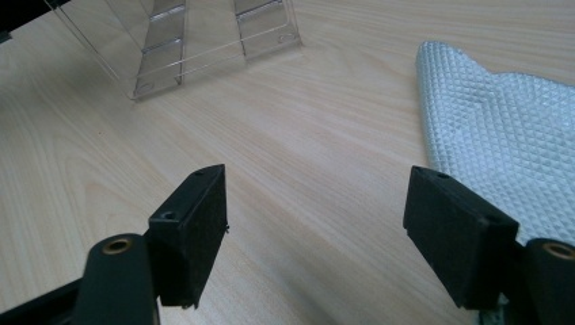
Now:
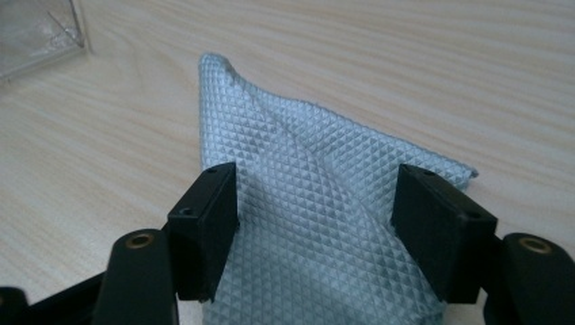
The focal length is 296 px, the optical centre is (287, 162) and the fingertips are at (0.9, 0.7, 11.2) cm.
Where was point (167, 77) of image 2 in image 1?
[371, 67]
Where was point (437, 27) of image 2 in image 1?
out of view
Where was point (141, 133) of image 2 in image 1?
[357, 101]
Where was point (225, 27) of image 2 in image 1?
[415, 35]
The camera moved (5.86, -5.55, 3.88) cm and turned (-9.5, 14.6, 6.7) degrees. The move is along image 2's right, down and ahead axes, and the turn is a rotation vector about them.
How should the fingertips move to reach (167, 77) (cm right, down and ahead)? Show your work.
Match in image 1: (371, 67)
Lens distortion: small
With the camera's turn undone = (371, 67) rotated by (9.5, -14.6, -6.7) degrees = (282, 8)
Parallax in x = 282 − 167 = 115 px
Pixels from centre = 282 − 287 = -5 px
Depth = (focal length × move right − pixels from centre × move ahead) / parallax = (296 × 5.86 − (-5) × 3.88) / 115 = (1734.56 − (-19.4)) / 115 = 1753.96 / 115 = 15.3 cm
Right of the camera = (x − centre x) × depth / focal length = (167 − 287) × 15.3 / 296 = -6.2 cm
Down from the camera = (y − centre y) × depth / focal length = (77 − 162) × 15.3 / 296 = -4.4 cm
Offset = (right, down, depth) − fingertips = (-6.2, -4.4, 15.3) − (0.9, 0.7, 11.2) = (-7.1, -5.1, 4.1) cm
Would closing now pinch that exact spot? no
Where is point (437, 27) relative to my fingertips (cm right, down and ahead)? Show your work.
Match in image 1: out of view, so can't triangulate
Depth by eye ≈ 14.9 cm
Right of the camera = (x − centre x) × depth / focal length = (437 − 287) × 14.9 / 296 = 7.6 cm
Down from the camera = (y − centre y) × depth / focal length = (27 − 162) × 14.9 / 296 = -6.8 cm
Offset = (right, down, depth) − fingertips = (7.6, -6.8, 14.9) − (0.9, 0.7, 11.2) = (6.7, -7.5, 3.7) cm
Would closing now pinch that exact spot? no
